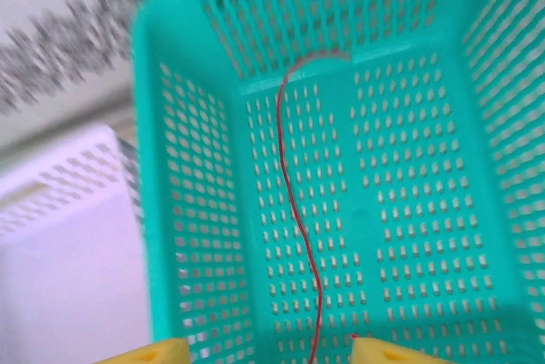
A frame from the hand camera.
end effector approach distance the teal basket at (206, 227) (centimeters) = 16.6
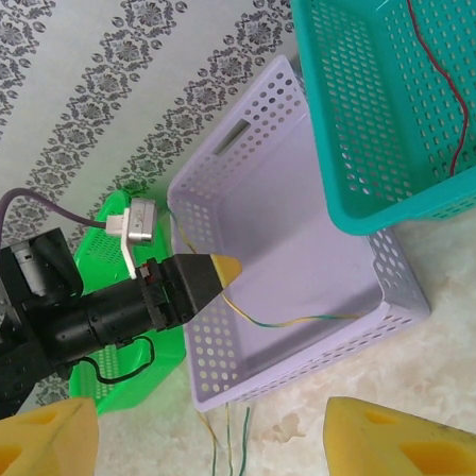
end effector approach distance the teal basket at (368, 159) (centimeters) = 30.1
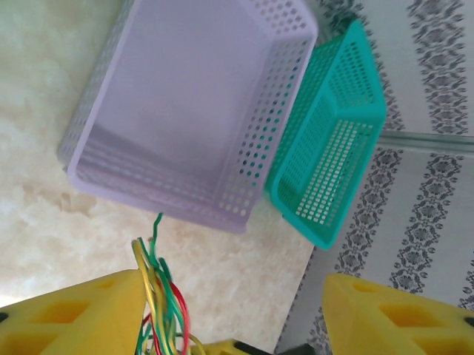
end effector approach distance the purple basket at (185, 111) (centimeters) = 33.4
